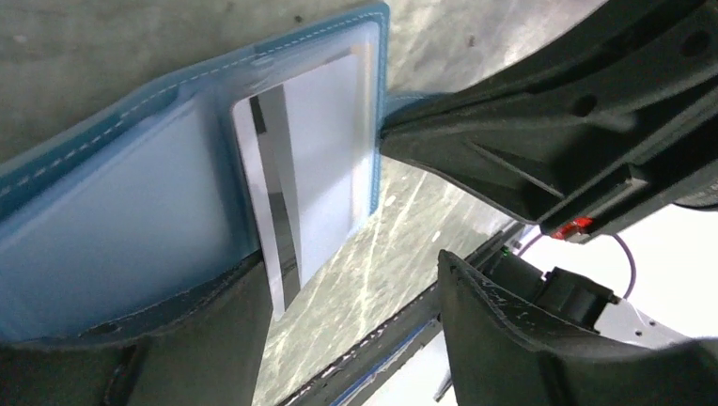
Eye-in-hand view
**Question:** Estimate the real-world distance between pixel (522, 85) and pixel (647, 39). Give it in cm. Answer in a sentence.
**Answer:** The actual distance between pixel (522, 85) and pixel (647, 39) is close to 4.1 cm.

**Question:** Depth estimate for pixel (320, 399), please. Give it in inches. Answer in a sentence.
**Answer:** The camera is separated from pixel (320, 399) by 12.2 in.

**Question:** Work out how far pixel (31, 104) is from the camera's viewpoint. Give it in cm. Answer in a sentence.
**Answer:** Relative to the camera, pixel (31, 104) sits at a depth of 8.6 cm.

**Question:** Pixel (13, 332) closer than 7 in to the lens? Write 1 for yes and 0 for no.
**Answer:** 1

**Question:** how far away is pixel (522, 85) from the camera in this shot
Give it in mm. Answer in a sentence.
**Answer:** Pixel (522, 85) has a depth from the camera of 152 mm.

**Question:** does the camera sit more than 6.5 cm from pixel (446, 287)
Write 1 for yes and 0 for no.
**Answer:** 1

